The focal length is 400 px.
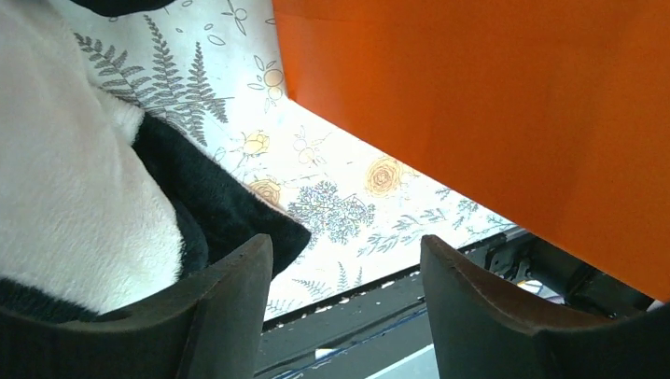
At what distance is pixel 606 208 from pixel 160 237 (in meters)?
0.167

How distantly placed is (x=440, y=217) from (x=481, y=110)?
0.273m

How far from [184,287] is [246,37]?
18.6cm

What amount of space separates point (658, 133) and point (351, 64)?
0.422 ft

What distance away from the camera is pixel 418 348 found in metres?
0.466

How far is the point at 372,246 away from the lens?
365 mm

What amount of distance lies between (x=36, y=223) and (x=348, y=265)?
0.863 feet

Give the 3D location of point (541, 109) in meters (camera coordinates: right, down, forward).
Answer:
(0.063, -0.024, 0.118)

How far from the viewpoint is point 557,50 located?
0.353ft

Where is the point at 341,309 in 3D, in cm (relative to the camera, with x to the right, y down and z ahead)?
(0.7, 11.2, 37.7)

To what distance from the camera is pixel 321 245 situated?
33.4 centimetres

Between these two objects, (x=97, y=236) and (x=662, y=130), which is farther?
(x=97, y=236)

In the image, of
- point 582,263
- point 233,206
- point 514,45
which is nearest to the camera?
point 514,45

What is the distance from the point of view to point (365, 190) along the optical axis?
0.335m

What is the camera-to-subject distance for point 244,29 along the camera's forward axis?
0.780 feet

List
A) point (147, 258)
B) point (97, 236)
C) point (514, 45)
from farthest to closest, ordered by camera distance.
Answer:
1. point (147, 258)
2. point (97, 236)
3. point (514, 45)

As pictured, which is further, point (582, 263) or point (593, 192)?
point (582, 263)

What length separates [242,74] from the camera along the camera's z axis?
24.7 centimetres

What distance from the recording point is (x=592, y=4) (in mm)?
96

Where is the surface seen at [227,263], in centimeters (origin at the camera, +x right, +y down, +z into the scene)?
(-2.9, 2.0, 11.1)

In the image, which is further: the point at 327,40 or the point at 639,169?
the point at 327,40

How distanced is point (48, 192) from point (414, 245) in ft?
1.047

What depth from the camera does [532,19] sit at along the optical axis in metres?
0.111
